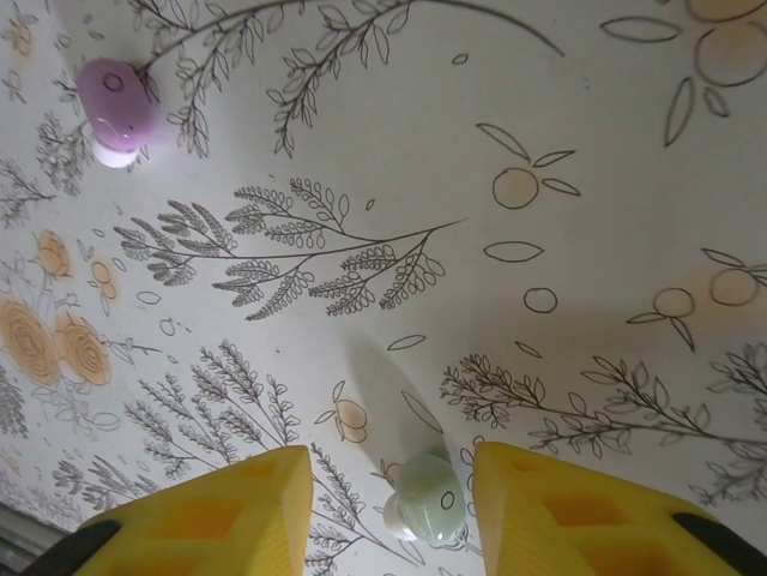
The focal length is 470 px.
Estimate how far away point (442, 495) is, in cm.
10.7
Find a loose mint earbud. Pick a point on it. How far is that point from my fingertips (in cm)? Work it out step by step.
Where the fingertips would meet: pixel (392, 466), depth ≈ 9.3 cm
Loose mint earbud: pixel (428, 498), depth ≈ 10.5 cm
Ahead = object depth - fingertip depth = 10.5 - 9.3 = 1.2 cm
Right of the fingertips ≈ 0.8 cm
Down from the fingertips ≈ 1.2 cm
Straight-line distance = √(ahead² + right² + down²) = √(1.2² + 0.8² + 1.2²) = 1.9 cm
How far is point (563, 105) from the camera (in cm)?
8.0
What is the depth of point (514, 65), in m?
0.082
